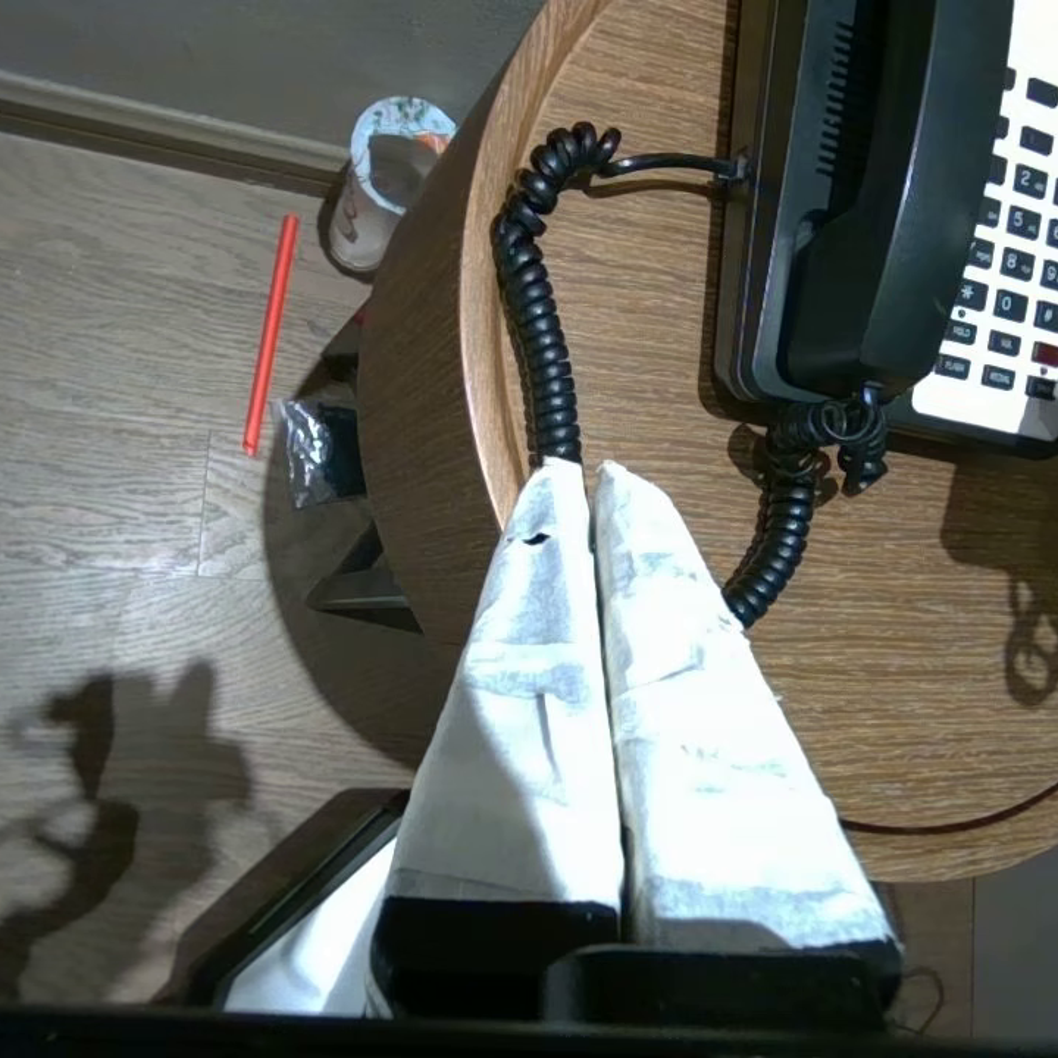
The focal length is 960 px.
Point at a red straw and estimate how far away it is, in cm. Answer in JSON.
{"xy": [271, 331], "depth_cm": 90.9}
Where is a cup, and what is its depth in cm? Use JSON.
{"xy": [393, 163], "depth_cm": 78.2}
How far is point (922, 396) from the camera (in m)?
0.358
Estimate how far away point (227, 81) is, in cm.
77.5
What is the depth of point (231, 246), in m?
0.900
